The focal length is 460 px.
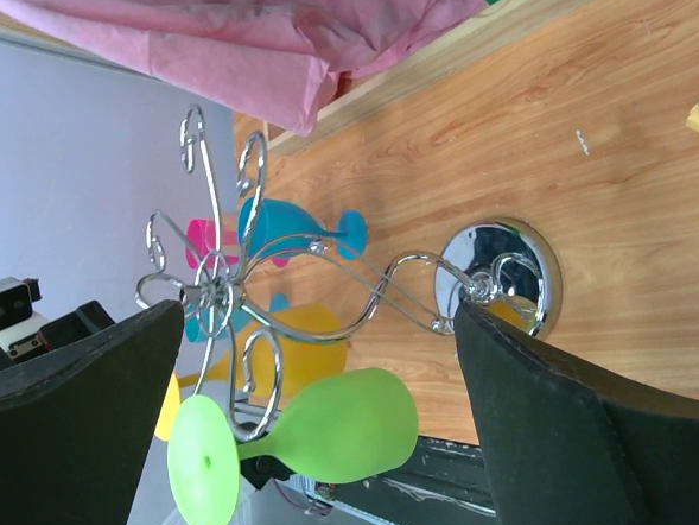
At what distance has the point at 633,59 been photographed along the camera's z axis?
1.314 feet

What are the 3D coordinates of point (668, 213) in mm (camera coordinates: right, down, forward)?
(261, -40, 380)

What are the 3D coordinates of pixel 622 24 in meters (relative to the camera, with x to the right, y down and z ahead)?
(0.242, -0.211, 0.407)

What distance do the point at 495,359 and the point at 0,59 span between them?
1.053m

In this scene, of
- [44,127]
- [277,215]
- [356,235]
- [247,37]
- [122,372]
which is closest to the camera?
[122,372]

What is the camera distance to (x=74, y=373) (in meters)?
0.088

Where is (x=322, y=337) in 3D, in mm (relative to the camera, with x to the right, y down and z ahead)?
(-20, 54, 331)

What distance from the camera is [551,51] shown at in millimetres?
457

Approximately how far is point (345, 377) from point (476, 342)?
23.8 centimetres

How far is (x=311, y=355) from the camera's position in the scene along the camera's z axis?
1.382 ft

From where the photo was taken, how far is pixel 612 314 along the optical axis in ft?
1.354

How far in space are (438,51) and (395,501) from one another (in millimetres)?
560

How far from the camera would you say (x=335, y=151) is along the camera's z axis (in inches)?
28.81

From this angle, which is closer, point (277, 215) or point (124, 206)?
point (277, 215)

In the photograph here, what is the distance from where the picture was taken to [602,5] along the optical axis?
420 mm

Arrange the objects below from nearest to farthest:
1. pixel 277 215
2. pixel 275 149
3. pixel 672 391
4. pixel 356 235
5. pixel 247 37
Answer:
pixel 672 391
pixel 247 37
pixel 277 215
pixel 356 235
pixel 275 149

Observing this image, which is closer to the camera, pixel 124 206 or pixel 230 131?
pixel 124 206

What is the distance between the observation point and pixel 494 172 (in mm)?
508

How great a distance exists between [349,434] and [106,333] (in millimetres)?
240

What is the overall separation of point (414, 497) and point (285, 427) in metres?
0.355

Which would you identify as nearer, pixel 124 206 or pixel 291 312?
pixel 291 312

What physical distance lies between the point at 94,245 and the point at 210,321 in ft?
2.306

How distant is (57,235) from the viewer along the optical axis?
83.6 centimetres
